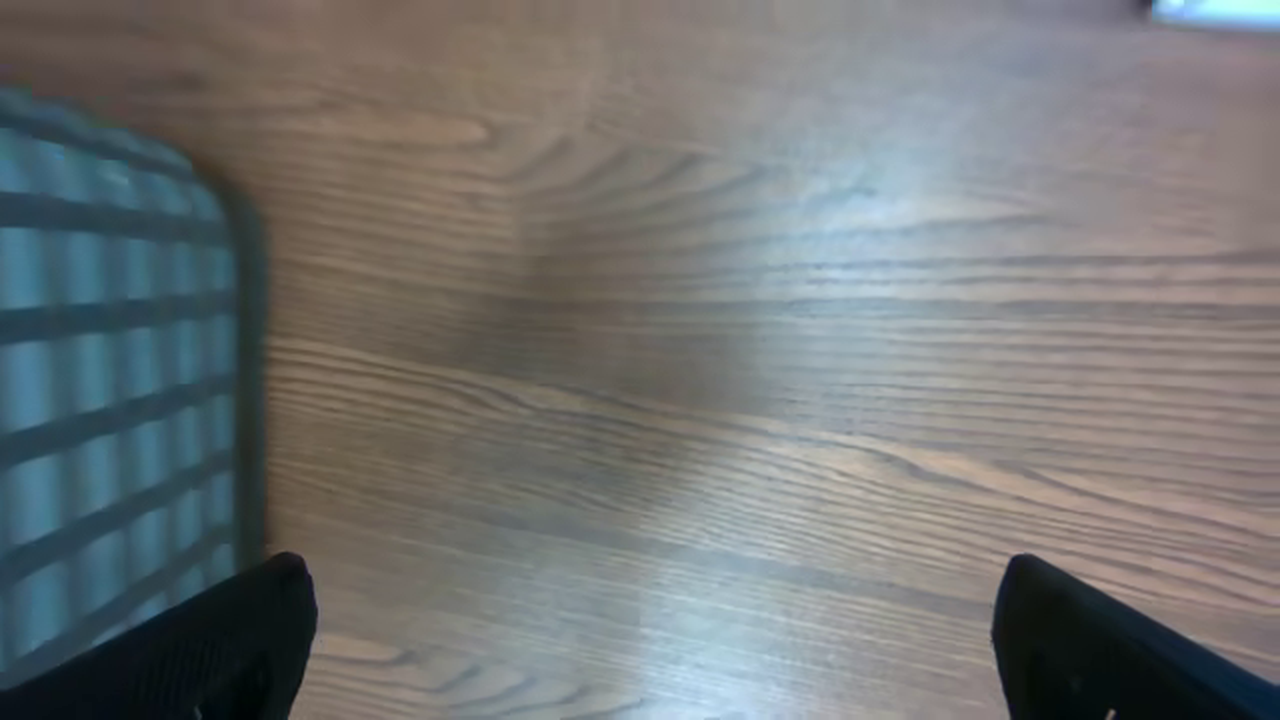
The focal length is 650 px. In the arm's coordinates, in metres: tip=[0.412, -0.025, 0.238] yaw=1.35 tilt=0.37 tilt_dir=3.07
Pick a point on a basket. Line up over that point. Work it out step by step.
Basket: at (101, 361)
Going straight down, the gripper lands at: (667, 385)
Offset right in the picture ≈ -0.193 m
Offset up in the picture ≈ 0.020 m
Picture right, in the arm's axes = (cos(yaw), sin(yaw)) = (cos(1.35), sin(1.35)) = (0.219, 0.976)
Picture up, in the arm's axes = (-sin(yaw), cos(yaw)) = (-0.976, 0.219)
Move = offset right · picture right + offset up · picture up = -0.193 · (0.219, 0.976) + 0.020 · (-0.976, 0.219) = (-0.062, -0.184) m
Target = tip + move = (0.412, -0.025) + (-0.062, -0.184) = (0.350, -0.209) m
Distance to move = √((-0.062)² + (-0.184)²) = 0.194 m
Lined up already (within 0.02 m)? 0.194 ≥ 0.02, so no
